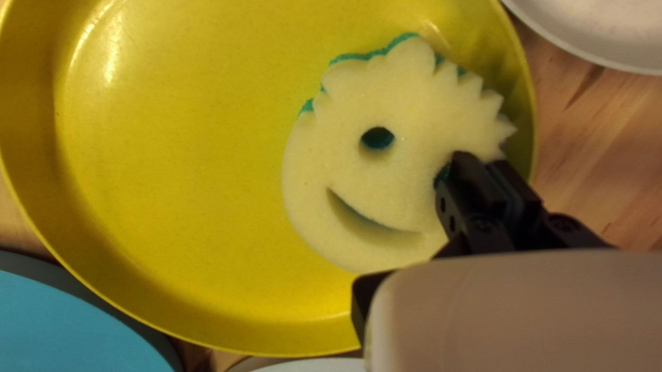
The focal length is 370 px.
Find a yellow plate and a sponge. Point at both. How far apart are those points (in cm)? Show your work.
Yellow plate: pixel (173, 173), depth: about 19.7 cm
Sponge: pixel (365, 165), depth: about 15.1 cm
Difference across the image: about 9.9 cm
Depth difference = 19.7 - 15.1 = 4.6 cm
Total distance = sqrt(difference across the image^2 + depth difference^2) = sqrt(9.9^2 + 4.6^2) = 10.9 cm
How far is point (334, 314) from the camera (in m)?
0.248
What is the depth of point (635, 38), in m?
0.157
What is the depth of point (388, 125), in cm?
14.4
